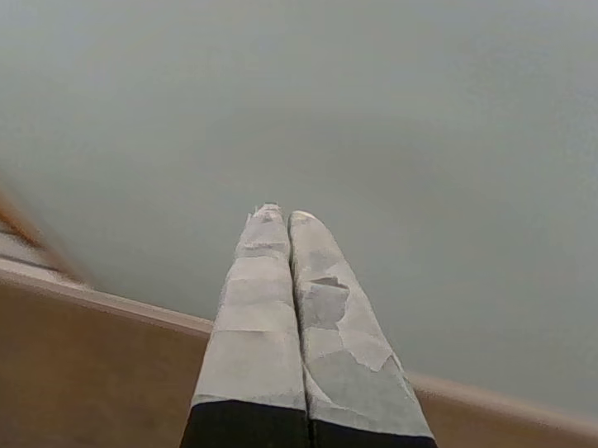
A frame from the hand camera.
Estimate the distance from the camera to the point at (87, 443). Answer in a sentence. The camera is separated from the point at (87, 443) by 77.8 cm.
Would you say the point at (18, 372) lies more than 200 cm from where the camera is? No.
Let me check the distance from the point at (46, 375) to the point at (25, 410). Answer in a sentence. The direct distance between the point at (46, 375) and the point at (25, 410) works out to 6.1 cm.
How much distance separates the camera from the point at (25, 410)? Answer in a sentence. Seen from the camera, the point at (25, 410) lies at a depth of 78.4 cm.
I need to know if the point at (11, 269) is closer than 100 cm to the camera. Yes.
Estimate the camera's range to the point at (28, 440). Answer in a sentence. In camera coordinates, the point at (28, 440) has a depth of 76.7 cm.
